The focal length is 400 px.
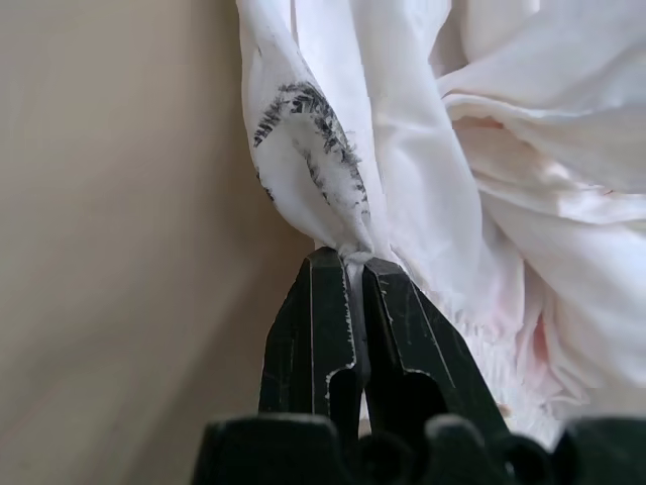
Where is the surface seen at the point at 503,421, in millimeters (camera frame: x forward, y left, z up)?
(57, -26, -26)

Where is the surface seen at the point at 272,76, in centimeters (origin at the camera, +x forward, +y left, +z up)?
(8.6, 1.0, 3.6)

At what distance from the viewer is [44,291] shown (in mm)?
92

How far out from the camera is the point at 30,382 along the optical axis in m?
0.090

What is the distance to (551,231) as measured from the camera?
138 millimetres

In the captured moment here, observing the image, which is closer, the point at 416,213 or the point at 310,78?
the point at 310,78

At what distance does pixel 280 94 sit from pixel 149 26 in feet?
0.180

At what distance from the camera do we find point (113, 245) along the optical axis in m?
0.101

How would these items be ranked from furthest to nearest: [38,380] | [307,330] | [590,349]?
[590,349] → [38,380] → [307,330]

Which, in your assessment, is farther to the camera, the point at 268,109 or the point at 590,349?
the point at 590,349

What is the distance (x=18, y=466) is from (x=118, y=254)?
0.052m

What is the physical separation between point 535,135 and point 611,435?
0.095 metres

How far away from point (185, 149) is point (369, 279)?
0.066 meters

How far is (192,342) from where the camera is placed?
109mm

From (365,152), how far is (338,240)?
3.0cm

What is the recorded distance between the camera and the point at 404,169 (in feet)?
0.387

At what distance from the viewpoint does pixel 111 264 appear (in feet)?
0.329

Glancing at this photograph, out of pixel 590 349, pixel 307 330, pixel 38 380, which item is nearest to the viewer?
pixel 307 330

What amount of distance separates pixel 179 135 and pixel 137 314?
0.049m

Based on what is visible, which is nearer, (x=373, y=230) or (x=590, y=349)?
(x=373, y=230)

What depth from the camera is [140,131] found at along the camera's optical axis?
0.106 m

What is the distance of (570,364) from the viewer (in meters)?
0.167

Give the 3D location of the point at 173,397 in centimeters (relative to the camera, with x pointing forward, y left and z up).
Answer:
(10.7, 4.0, -4.2)
